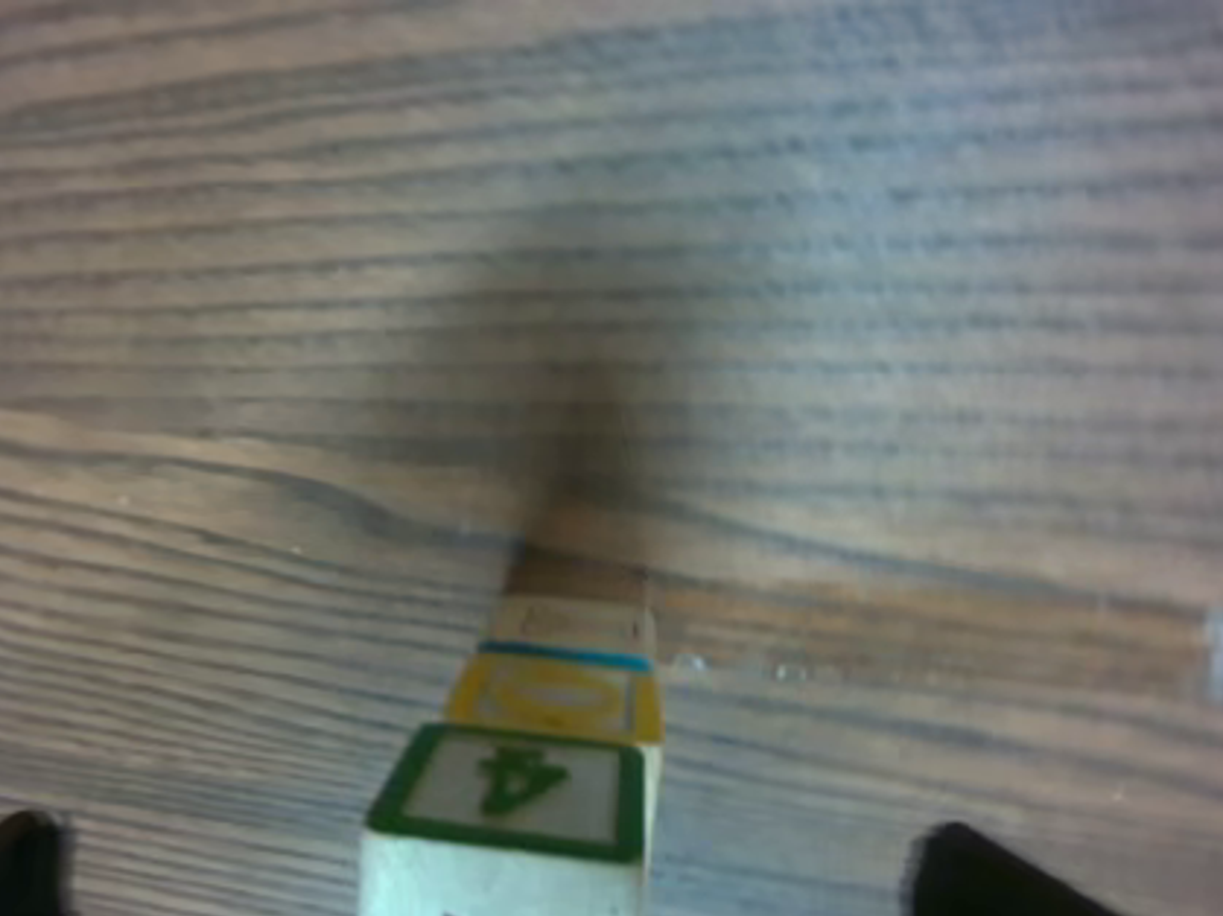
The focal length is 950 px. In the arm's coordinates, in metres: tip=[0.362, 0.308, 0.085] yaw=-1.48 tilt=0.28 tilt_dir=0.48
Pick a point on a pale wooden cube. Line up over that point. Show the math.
Pale wooden cube: at (503, 885)
Spot straight below the gripper: (515, 868)
Offset right in the picture ≈ -0.001 m
Offset up in the picture ≈ -0.001 m
Picture right, in the arm's axes = (cos(yaw), sin(yaw)) = (cos(-1.48), sin(-1.48)) = (0.091, -0.996)
Picture up, in the arm's axes = (-sin(yaw), cos(yaw)) = (0.996, 0.091)
Move = offset right × picture right + offset up × picture up = -0.001 × (0.091, -0.996) + (-0.001) × (0.996, 0.091) = (-0.001, 0.001) m
Goal = tip + move = (0.362, 0.308) + (-0.001, 0.001) = (0.361, 0.309) m
Length of the move = √((-0.001)² + 0.001²) = 0.001 m
Lined up before the move (within 0.02 m)? 0.001 < 0.02, so yes
